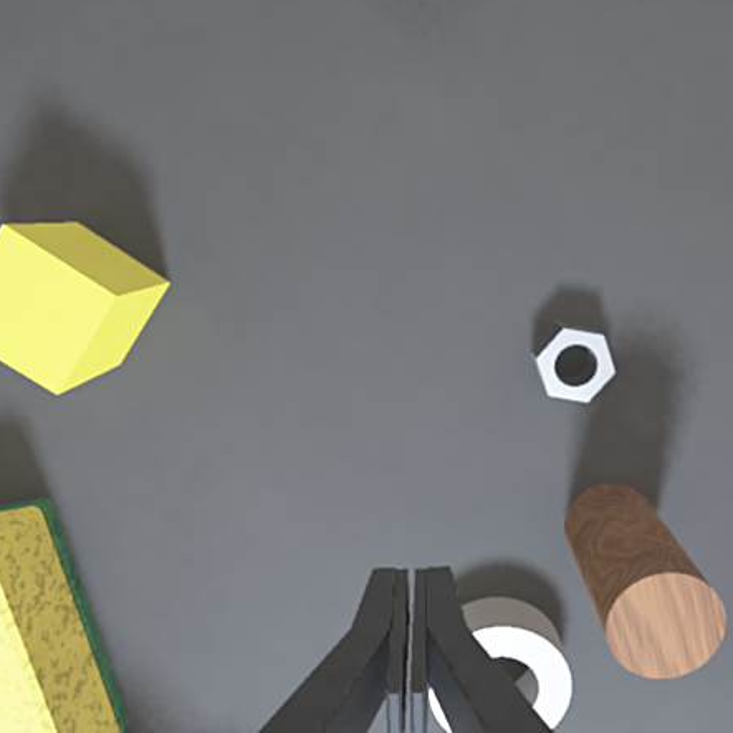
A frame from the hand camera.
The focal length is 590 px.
Along the gripper's pointing direction, the sponge at (x=7, y=629) lies ahead of the fingertips by four inches.
Along the gripper's pointing direction, the nut at (x=584, y=378) lies ahead of the fingertips by five inches.
Along the gripper's pointing direction, the roll of tape at (x=526, y=642) lies ahead of the fingertips by four inches.
Along the gripper's pointing direction, the block at (x=57, y=303) lies ahead of the fingertips by four inches.
Along the gripper's pointing direction, the spot at pixel (x=164, y=321) lies ahead of the fingertips by five inches.
